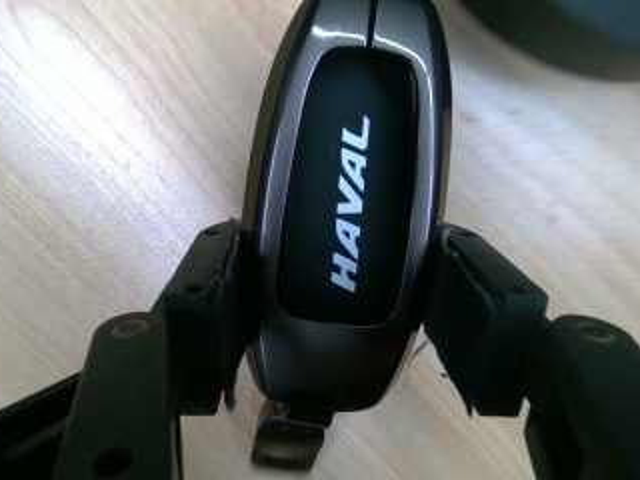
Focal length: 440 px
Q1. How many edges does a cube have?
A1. 12 edges

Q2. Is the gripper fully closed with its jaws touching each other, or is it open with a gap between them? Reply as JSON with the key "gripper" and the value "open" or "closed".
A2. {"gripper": "open"}

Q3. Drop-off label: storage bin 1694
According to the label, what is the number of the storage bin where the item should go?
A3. 1694

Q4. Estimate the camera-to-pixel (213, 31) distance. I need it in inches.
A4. 5.0

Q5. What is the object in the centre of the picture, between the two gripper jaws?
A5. A car key fob

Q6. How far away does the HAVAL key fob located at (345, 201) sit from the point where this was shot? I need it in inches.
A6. 3.2

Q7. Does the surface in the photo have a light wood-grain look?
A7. Yes, the surface has a light wood-grain look.

